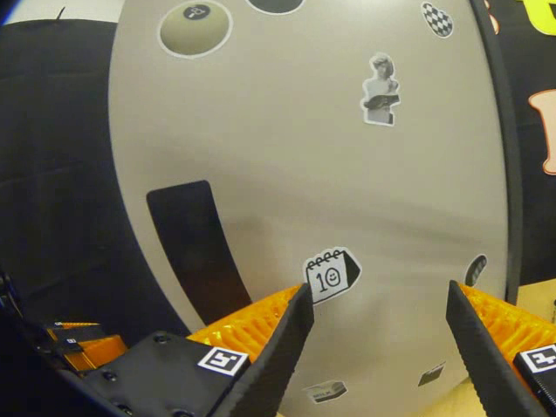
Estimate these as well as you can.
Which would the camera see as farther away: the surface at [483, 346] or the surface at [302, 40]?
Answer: the surface at [302, 40]
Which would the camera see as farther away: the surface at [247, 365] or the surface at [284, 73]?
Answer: the surface at [284, 73]
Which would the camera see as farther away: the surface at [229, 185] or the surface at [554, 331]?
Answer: the surface at [229, 185]
